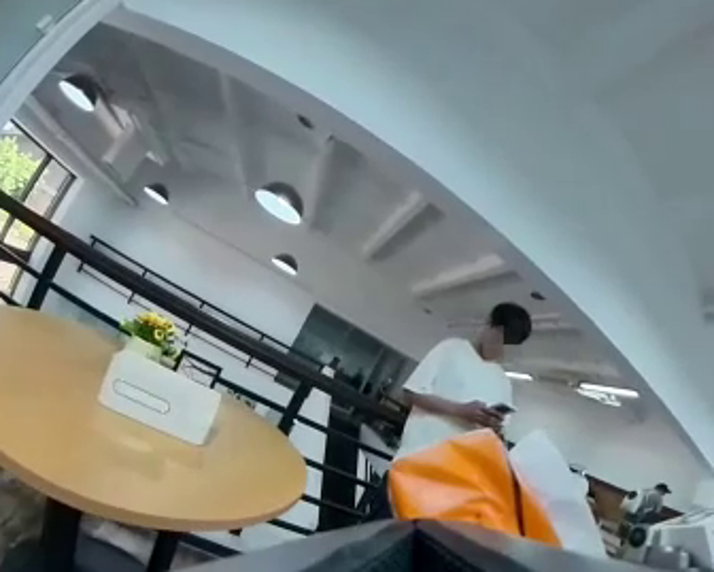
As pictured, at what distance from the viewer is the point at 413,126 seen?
1576 mm

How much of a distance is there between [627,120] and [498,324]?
1923 millimetres

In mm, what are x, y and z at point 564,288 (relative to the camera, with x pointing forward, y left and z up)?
(1653, -1191, 36)

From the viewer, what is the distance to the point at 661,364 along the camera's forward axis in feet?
6.214

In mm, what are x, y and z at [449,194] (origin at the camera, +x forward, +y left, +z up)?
(1567, -442, 464)

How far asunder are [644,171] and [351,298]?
4.820 meters

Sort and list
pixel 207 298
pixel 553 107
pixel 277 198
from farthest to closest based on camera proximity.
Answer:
pixel 207 298 → pixel 277 198 → pixel 553 107

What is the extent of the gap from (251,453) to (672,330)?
3258 mm

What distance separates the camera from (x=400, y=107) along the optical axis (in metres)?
1.583

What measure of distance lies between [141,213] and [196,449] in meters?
6.344

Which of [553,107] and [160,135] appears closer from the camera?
[553,107]

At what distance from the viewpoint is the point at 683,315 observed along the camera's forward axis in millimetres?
2070

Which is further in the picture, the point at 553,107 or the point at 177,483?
the point at 553,107

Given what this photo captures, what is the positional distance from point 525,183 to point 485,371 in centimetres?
117.7

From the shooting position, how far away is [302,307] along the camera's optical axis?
6.152 metres

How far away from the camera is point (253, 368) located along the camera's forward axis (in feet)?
18.551

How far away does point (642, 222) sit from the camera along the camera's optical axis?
199.5 cm

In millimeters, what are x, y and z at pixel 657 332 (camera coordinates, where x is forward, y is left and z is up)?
(1923, -2408, -245)

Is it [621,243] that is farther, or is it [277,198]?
[277,198]

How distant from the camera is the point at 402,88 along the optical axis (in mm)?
1618

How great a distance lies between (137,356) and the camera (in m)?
0.631

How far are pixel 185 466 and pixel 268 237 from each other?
5.633 meters

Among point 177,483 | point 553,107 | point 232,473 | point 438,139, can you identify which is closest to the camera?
point 177,483
